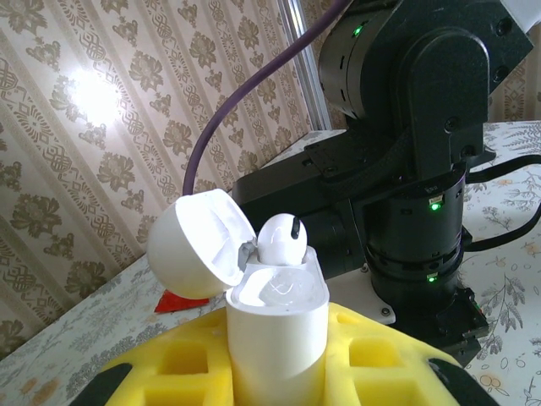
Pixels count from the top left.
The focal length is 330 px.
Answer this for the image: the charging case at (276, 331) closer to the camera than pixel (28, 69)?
Yes.
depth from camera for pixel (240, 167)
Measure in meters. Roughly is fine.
0.80 meters.
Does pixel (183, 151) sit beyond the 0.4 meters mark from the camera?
Yes.
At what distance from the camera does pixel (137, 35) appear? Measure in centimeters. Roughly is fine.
59 centimeters.
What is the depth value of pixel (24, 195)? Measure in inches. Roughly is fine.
20 inches.
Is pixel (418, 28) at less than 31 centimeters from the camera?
Yes.
